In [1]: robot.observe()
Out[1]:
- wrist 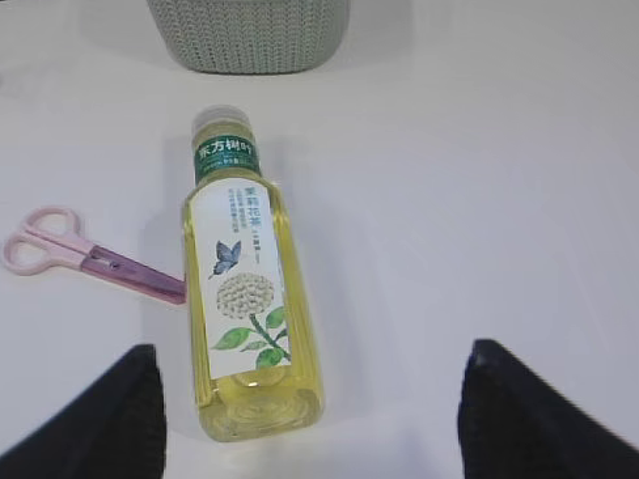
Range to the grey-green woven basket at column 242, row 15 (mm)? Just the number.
441
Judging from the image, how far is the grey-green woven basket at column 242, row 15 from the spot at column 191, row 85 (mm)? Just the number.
78
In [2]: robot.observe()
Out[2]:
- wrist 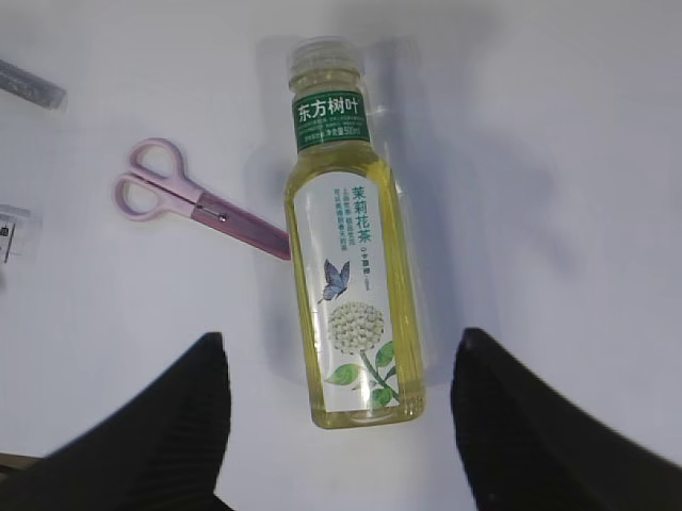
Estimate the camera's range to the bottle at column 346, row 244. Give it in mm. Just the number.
259
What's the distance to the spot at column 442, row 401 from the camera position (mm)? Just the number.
313
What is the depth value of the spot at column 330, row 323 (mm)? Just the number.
259
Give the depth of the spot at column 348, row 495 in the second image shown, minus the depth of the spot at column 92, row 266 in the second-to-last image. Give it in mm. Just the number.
-74
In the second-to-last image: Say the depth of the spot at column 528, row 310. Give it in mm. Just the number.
381
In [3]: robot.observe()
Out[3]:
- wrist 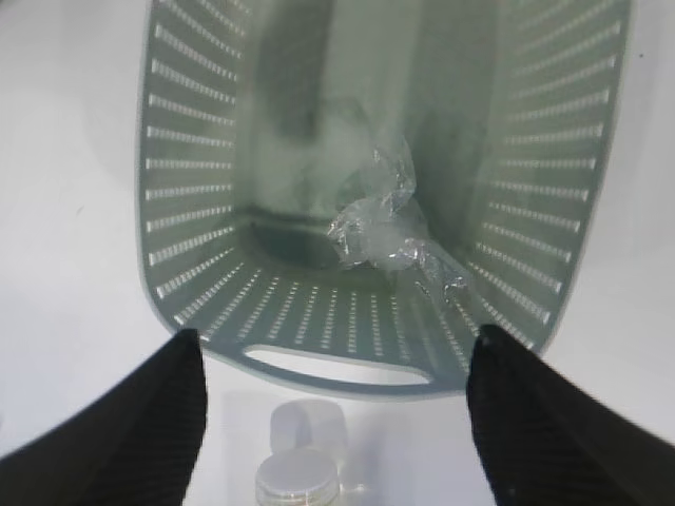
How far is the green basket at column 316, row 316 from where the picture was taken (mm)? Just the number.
231
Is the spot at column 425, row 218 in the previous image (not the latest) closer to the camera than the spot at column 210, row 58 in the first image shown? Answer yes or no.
Yes.
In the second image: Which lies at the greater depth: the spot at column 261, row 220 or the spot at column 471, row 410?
spot at column 261, row 220
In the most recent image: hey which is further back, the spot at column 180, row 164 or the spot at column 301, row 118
spot at column 301, row 118
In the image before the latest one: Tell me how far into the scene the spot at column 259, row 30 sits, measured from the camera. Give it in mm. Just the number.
331
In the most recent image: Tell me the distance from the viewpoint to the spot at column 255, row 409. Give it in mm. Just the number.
281
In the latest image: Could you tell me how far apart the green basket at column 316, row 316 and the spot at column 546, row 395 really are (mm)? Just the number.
151
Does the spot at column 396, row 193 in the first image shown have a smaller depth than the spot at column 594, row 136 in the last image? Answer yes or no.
No.
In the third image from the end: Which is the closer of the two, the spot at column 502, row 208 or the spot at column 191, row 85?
spot at column 502, row 208
